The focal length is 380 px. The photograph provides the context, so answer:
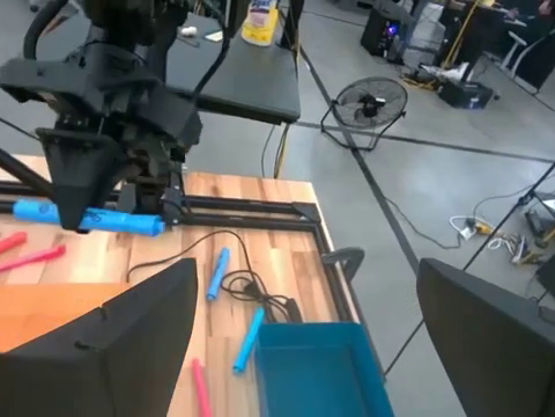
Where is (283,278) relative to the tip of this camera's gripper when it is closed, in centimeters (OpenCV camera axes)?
(0.3, 12.1, 64.4)

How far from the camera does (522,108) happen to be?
4.909 metres

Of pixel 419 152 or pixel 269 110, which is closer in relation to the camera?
pixel 269 110

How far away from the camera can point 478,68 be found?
16.267ft

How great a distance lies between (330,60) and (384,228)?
2803 mm

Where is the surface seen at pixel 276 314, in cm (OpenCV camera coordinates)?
(-0.1, 19.1, 67.4)

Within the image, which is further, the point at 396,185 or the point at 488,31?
the point at 488,31

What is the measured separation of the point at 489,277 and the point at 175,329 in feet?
8.432

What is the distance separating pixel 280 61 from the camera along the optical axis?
4.013ft

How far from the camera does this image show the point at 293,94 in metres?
1.066

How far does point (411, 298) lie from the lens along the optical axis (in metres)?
2.007

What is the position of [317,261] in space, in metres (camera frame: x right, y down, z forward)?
(0.086, 0.114, 0.811)

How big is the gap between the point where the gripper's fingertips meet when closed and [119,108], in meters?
0.248

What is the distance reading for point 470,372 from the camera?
0.083 metres

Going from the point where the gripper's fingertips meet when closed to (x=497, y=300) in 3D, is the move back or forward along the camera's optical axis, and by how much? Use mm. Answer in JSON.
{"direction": "back", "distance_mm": 31}

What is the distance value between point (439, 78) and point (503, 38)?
0.964m

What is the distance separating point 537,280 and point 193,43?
95.65 inches

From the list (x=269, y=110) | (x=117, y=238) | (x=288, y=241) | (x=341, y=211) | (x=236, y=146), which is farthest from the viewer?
(x=236, y=146)

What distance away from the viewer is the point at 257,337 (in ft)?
2.004

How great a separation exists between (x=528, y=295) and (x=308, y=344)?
2160 millimetres

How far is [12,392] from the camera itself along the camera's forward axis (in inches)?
1.52

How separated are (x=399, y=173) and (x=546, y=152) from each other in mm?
2176

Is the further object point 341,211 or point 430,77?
point 430,77

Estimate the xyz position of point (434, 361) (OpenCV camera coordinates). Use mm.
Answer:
(732, 717, 1741)

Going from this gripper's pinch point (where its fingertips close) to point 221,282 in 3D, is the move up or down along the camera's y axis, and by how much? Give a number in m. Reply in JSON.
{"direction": "down", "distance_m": 0.118}

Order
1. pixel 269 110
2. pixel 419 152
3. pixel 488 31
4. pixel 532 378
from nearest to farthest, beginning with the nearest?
pixel 532 378 → pixel 269 110 → pixel 419 152 → pixel 488 31

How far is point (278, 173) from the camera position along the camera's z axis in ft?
5.140
